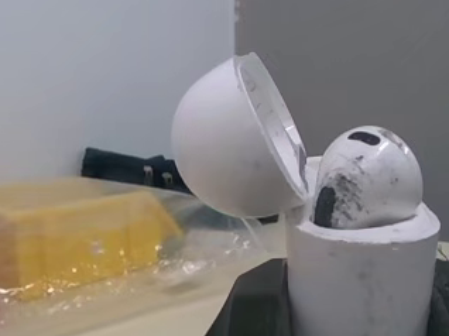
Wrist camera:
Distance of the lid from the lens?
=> Roughly 0.070 metres.
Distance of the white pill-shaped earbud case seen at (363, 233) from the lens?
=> Roughly 0.070 metres.
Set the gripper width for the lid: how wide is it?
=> Roughly 0.017 metres.
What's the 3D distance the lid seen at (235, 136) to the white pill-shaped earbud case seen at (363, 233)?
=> Roughly 0.020 metres.
